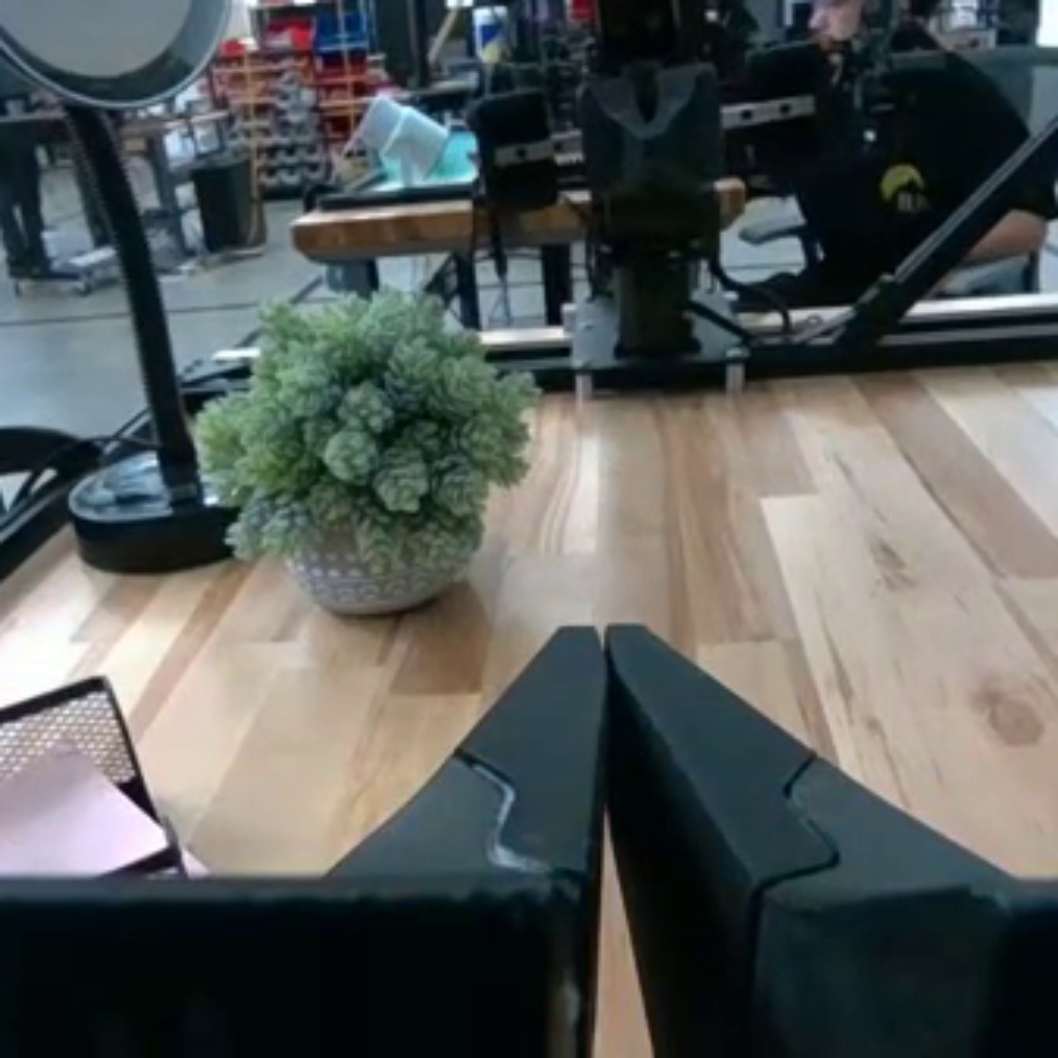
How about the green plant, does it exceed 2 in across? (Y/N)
Y
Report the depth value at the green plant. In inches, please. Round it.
16
